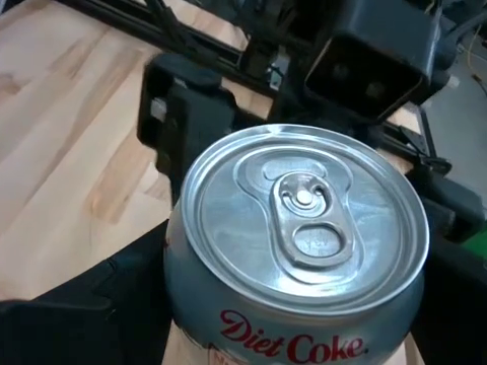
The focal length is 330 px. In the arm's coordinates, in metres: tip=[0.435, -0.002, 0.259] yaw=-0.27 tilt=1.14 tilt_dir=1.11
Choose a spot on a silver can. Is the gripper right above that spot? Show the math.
Silver can: pixel (298, 229)
Where the gripper would land: (293, 235)
Error right in the picture: about -0.017 m
Error up in the picture: about -0.021 m
Picture right, in the arm's axes = (cos(yaw), sin(yaw)) = (cos(-0.27), sin(-0.27)) = (0.964, -0.267)
Picture up, in the arm's axes = (-sin(yaw), cos(yaw)) = (0.267, 0.964)
Move = error right * picture right + error up * picture up = -0.017 * (0.964, -0.267) + (-0.021) * (0.267, 0.964) = (-0.022, -0.016) m
Target = tip + move = (0.435, -0.002) + (-0.022, -0.016) = (0.413, -0.018) m
Distance to move = sqrt((-0.022)^2 + (-0.016)^2) = 0.027 m
Lined up (within 0.02 m)? 0.027 >= 0.02, so no
